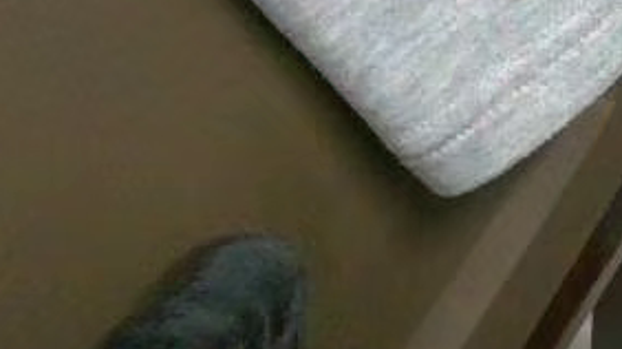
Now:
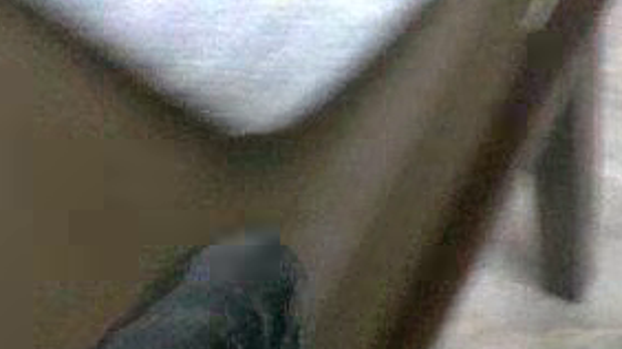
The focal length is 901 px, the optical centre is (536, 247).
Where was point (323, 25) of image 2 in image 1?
[522, 110]
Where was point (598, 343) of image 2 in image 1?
out of view
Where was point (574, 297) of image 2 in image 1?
out of view
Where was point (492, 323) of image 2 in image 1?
out of view
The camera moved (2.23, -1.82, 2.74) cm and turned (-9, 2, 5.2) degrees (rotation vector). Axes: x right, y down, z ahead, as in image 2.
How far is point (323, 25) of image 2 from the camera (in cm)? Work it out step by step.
In image 1: (522, 110)
Lens distortion: small
Corrected for the turn = (522, 110) rotated by (9, -2, -5.2) degrees = (470, -36)
Parallax in x = 470 − 323 = 147 px
Pixels from centre = 470 − 536 = -66 px
Depth = (focal length × move right − pixels from centre × move ahead) ÷ parallax = (901 × 2.23 − (-66) × 2.74) ÷ 147 = (2009.23 − (-180.84)) ÷ 147 = 2190.07 ÷ 147 = 14.9 cm
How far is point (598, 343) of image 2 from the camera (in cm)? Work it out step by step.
In image 1: out of view, so can't triangulate
Estimated depth ≈ 79.4 cm
